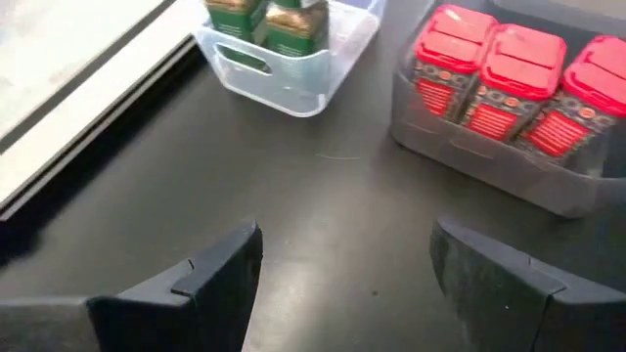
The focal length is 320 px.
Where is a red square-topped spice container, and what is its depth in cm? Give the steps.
Position in the image: (455, 35)
Edge pixels: (415, 46), (477, 71)
Size in pixels = √((477 - 415)² + (71 - 46)²) = 67 px
Actual size ≈ 4.8 cm
Distance = focal length · actual size / size in pixels = 320 · 4.8 / 67 = 22.9 cm
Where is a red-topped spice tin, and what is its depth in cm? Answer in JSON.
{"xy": [585, 109], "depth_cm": 21.5}
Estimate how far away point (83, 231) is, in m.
0.268
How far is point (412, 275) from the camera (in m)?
0.239
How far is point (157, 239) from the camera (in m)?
0.262
